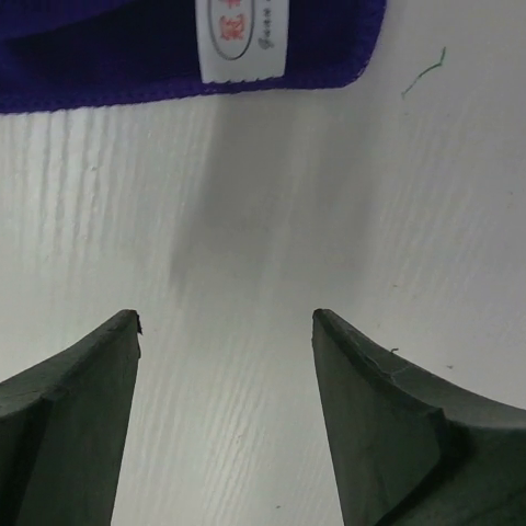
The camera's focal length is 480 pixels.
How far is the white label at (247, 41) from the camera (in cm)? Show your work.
Actual span ≈ 2.5 cm
Endpoints: (198, 41), (287, 41)
Span in pixels = 287 − 198 = 89 px
Depth = focal length × actual span ÷ span in pixels = 480 × 2.5 ÷ 89 = 13.5 cm
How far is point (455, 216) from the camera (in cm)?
15.9
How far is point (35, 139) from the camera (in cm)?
15.2
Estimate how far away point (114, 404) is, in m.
0.12
